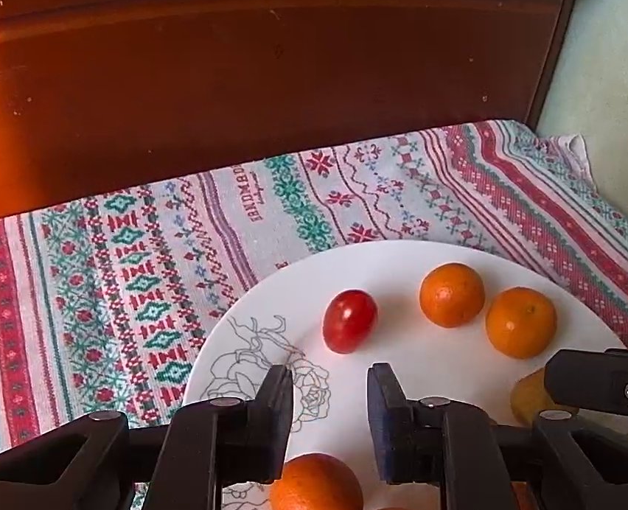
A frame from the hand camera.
Is the cherry tomato at (349, 320) in excess of 16 cm from the lens?
Yes
Is the surface at (486, 271) in excess of 50 cm from the lens?
No
Is the surface at (538, 164) in excess of 20 cm from the lens?
Yes
Is the surface at (284, 274) in excess of 55 cm from the lens?
No
